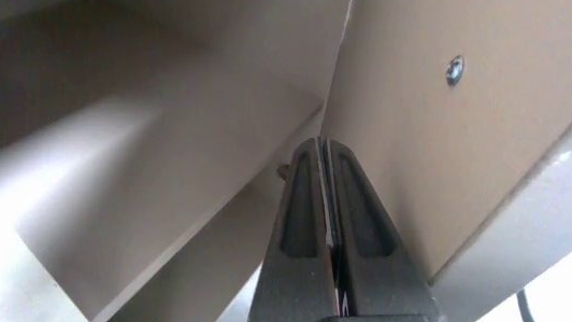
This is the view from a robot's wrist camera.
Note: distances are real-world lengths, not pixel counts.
distance from the spot at pixel (61,79) to the spot at pixel (82,78): 0.023 metres
the spot at pixel (19,105) distance to camera: 0.398 metres
direct distance the spot at pixel (19,105)–the spot at pixel (111,73): 0.107 metres
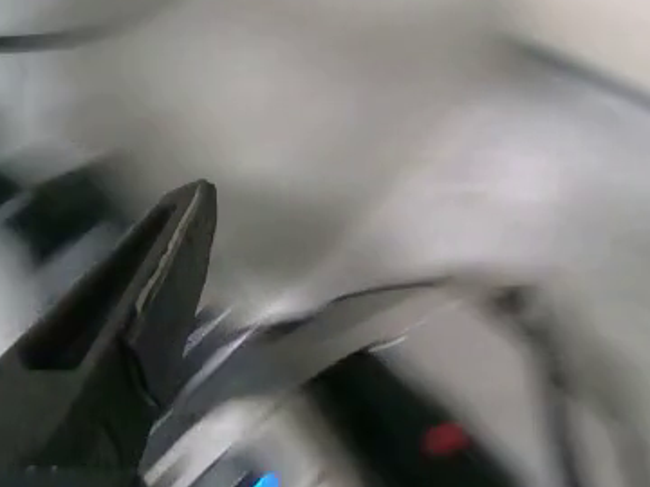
distance from the spot at pixel (351,163) to the spot at pixel (53,100): 0.432 metres
the spot at pixel (351,163) distance to camera: 0.959 metres
direct distance the spot at pixel (268,370)–the spot at pixel (419,237): 0.438 metres
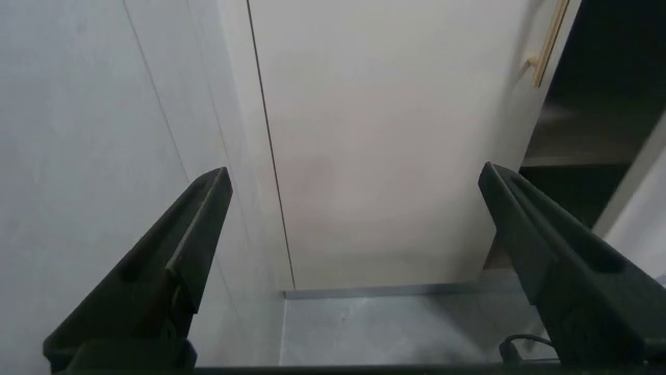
distance from the spot at pixel (97,170) to the spot at pixel (428,105): 0.399 metres
the spot at pixel (278,301) distance to camera: 0.699 metres
direct distance the spot at pixel (462,186)–the spot at pixel (474,225): 0.102 metres
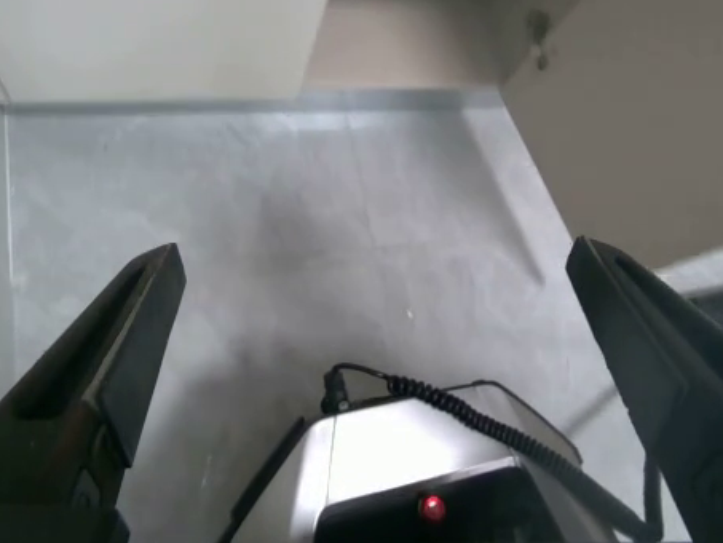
distance from the spot at pixel (379,45) to the spot at pixel (388,537): 0.692 metres
the spot at pixel (468,181) distance to camera: 0.996 metres
direct distance the spot at pixel (543,321)–the spot at pixel (229,376): 0.578 metres
